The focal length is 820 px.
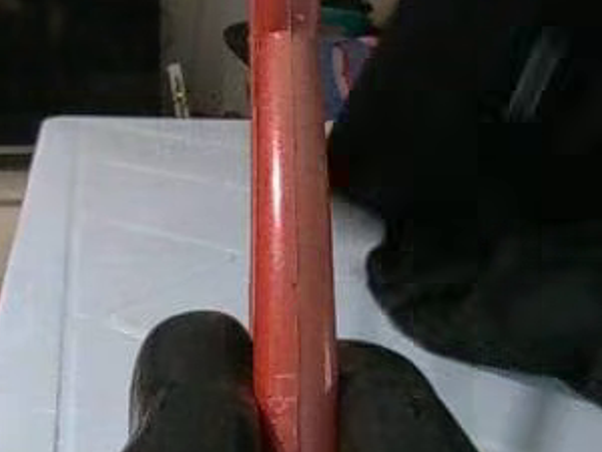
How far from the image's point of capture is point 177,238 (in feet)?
1.49

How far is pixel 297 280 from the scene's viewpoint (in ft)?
0.26

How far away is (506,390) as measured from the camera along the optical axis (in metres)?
0.31

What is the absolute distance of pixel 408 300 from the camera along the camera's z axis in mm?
347

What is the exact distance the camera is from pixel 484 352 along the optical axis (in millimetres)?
315

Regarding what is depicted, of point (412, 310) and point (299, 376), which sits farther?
point (412, 310)

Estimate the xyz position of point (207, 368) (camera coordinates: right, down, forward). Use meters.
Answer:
(-0.009, 0.014, 0.078)

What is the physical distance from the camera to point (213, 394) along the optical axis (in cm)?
7.2

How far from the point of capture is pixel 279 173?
8.9 cm

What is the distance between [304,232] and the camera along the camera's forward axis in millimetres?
83

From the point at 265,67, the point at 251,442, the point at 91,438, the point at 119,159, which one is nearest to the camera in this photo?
the point at 251,442

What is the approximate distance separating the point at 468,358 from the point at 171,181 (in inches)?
11.81

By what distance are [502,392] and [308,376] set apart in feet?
0.81

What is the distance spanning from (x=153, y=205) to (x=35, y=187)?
0.289 ft

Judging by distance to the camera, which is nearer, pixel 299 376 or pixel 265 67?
pixel 299 376

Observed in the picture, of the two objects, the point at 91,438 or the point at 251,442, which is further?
the point at 91,438

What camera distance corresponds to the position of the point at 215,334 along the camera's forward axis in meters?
0.09

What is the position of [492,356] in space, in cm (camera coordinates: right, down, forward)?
(7.3, 5.0, 31.4)

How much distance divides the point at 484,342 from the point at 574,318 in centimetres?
3.7

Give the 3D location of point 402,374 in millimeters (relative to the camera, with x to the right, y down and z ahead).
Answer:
(10, 15, 80)

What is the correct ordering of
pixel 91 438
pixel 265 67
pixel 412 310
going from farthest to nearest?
pixel 412 310
pixel 91 438
pixel 265 67

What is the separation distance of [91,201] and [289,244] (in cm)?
44.5

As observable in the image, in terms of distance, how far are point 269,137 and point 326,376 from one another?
3.0cm
